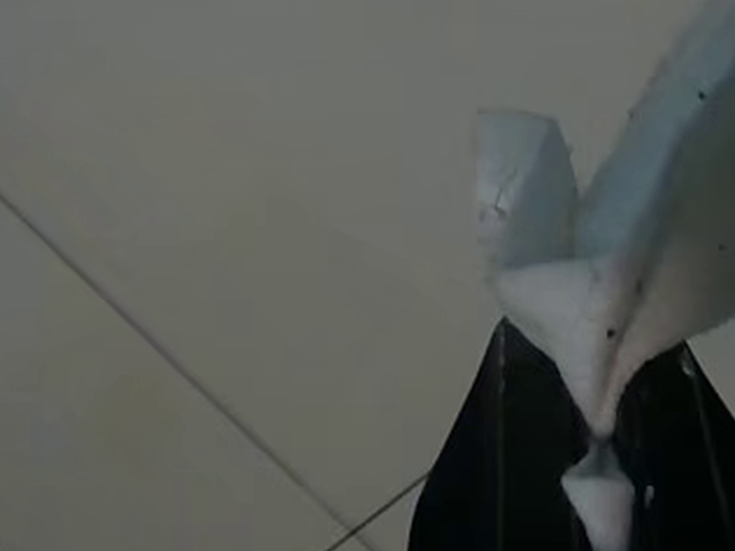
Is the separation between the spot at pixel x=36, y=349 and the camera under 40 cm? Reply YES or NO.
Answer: NO
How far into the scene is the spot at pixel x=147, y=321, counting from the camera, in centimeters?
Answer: 87.4
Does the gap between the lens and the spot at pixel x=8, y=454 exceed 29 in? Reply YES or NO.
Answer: YES
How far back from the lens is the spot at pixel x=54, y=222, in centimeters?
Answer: 87.7
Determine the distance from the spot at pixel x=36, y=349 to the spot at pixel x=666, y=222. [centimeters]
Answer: 93.0
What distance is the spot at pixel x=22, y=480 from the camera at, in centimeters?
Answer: 99.3
